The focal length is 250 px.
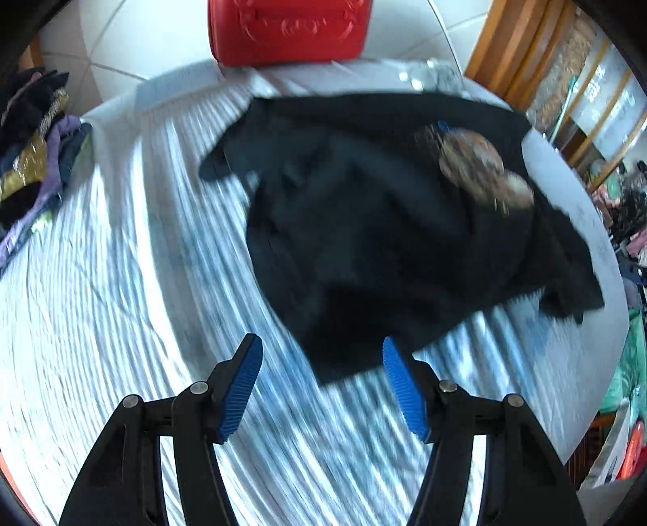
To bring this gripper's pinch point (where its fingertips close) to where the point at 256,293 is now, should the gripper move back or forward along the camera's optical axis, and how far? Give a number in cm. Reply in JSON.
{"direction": "forward", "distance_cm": 3.8}

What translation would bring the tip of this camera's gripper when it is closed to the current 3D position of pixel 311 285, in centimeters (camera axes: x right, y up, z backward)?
(-0.5, 2.7, -3.2)

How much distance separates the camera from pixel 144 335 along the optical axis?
0.147 m

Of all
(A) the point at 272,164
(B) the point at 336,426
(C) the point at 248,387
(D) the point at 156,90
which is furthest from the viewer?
(D) the point at 156,90

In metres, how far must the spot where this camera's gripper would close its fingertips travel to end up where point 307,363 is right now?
0.031

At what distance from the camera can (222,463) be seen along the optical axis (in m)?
0.116

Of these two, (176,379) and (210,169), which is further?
(210,169)

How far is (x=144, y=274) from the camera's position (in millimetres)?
166

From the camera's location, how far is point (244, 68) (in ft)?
1.117

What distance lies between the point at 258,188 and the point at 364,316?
0.136 meters

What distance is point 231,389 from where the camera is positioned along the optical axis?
2.76 inches

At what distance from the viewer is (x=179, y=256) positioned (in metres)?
0.175

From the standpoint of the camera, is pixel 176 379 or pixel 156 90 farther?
pixel 156 90

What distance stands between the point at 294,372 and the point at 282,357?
0.040 ft

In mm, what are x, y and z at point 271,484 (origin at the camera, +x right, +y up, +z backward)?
(-31, -133, -114)

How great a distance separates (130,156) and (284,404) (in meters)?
0.331

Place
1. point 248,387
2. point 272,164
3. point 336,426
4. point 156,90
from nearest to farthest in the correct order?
point 248,387 → point 336,426 → point 272,164 → point 156,90

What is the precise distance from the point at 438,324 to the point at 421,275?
36 mm

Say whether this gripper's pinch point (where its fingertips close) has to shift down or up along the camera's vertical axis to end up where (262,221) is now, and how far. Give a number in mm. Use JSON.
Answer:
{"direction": "up", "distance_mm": 74}

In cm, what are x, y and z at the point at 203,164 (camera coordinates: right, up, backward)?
(-12.0, 11.2, -22.0)

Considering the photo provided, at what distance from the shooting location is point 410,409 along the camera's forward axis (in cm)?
7.3

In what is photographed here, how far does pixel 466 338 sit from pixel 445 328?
0.023 metres

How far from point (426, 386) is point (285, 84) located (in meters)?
0.424

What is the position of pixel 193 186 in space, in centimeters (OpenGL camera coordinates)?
(-12.1, 8.3, -20.7)

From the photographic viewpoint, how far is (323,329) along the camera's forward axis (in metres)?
0.151

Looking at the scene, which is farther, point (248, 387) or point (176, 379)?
point (176, 379)

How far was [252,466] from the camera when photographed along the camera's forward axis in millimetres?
118
